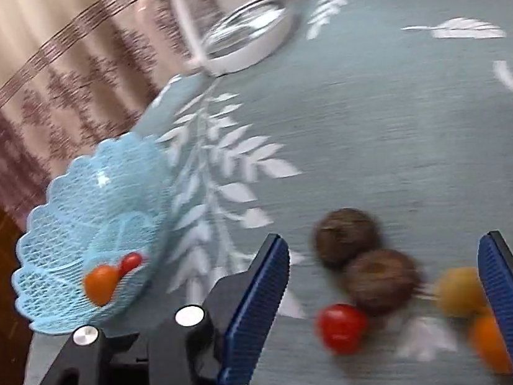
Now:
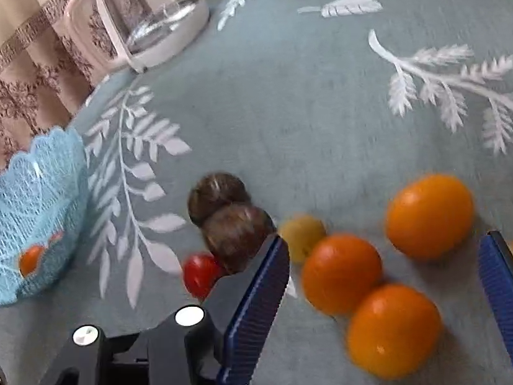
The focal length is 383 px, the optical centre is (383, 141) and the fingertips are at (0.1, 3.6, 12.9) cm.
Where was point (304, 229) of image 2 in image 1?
[469, 282]
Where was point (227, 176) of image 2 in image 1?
[357, 213]
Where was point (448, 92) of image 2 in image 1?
out of view
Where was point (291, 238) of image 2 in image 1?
[454, 292]
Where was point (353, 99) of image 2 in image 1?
[492, 135]
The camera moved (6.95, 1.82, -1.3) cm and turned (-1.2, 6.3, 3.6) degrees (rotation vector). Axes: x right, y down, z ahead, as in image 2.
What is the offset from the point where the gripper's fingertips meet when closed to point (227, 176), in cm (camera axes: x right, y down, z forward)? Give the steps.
In image 1: (357, 213)
Lens distortion: too large to triangulate
Depth ≈ 24.3 cm
Right of the camera ≈ -10.5 cm
Down from the camera ≈ 2.4 cm
Offset = (right, down, depth) - fingertips = (-10.5, 2.4, 24.3) - (0.1, 3.6, 12.9) = (-10.6, -1.2, 11.4) cm
If I closed now, would that point be between the fingertips? no
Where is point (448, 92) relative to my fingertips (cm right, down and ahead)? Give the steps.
In image 1: out of view, so can't triangulate
Depth ≈ 26.1 cm
Right of the camera = (x - centre x) * depth / focal length = (448 - 383) * 26.1 / 383 = 4.4 cm
Down from the camera = (y - centre y) * depth / focal length = (92 - 141) * 26.1 / 383 = -3.3 cm
Offset = (right, down, depth) - fingertips = (4.4, -3.3, 26.1) - (0.1, 3.6, 12.9) = (4.3, -6.9, 13.2) cm
If I closed now, would that point be between the fingertips? no
